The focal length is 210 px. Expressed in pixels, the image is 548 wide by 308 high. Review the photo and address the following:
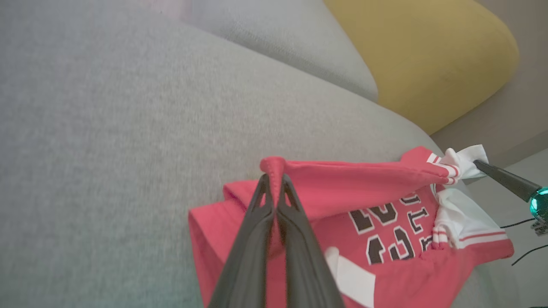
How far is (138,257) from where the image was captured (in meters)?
0.11

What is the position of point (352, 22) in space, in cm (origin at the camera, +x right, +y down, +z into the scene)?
(32.9, -60.0, 86.9)

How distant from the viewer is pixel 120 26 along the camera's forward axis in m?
0.19

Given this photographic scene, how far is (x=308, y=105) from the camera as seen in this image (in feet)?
0.92

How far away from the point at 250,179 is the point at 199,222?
57mm

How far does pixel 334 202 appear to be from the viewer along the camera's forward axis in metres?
0.17

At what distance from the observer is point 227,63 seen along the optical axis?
0.800ft

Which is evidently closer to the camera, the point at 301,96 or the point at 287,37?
the point at 301,96

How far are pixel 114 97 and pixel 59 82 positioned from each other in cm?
3.4

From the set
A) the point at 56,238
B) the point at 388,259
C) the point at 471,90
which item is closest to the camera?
the point at 56,238

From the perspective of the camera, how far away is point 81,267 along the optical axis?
0.09 metres

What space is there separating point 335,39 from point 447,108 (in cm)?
46.0

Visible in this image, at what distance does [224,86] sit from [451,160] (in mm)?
310

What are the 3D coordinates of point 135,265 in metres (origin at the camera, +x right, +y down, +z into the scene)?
(-0.071, 0.052, 0.104)

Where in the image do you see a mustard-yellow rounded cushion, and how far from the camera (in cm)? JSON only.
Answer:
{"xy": [428, 56], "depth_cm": 62.3}

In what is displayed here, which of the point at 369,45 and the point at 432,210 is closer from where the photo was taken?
the point at 432,210

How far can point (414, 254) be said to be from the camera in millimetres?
218

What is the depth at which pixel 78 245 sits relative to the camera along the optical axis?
0.10 metres
